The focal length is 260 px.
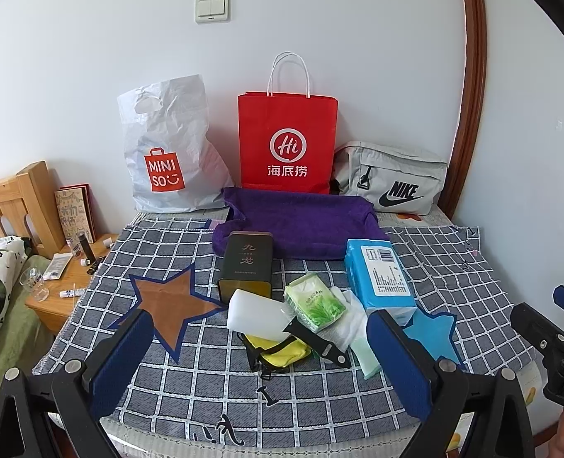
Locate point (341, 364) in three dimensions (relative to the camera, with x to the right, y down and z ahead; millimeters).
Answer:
(78, 169, 283)

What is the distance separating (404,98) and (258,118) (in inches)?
17.97

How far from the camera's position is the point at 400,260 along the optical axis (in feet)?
1.66

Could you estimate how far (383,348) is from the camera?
91 millimetres

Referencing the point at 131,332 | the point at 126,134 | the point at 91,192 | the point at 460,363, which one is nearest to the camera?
the point at 131,332

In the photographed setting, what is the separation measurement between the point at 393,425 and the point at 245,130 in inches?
24.40

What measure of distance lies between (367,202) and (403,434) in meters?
0.52

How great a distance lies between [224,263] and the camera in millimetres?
382

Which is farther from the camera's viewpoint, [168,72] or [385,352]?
[168,72]

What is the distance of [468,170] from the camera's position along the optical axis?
700mm

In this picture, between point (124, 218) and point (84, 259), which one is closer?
point (84, 259)

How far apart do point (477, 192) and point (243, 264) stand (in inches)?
31.16

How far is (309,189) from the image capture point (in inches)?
25.44

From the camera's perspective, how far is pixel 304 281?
0.35 metres

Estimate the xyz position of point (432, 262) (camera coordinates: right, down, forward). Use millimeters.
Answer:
(346, 73, 506)

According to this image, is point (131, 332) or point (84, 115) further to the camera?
point (84, 115)

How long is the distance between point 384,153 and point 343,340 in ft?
1.61

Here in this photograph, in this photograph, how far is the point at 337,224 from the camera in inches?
23.32

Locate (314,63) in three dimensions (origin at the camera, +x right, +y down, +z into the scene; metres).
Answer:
(0.096, -0.441, 0.572)

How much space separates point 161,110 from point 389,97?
611 millimetres

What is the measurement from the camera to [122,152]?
653mm

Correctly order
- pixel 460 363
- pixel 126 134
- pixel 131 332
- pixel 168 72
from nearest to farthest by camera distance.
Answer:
pixel 131 332 < pixel 460 363 < pixel 126 134 < pixel 168 72

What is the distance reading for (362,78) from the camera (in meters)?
0.60
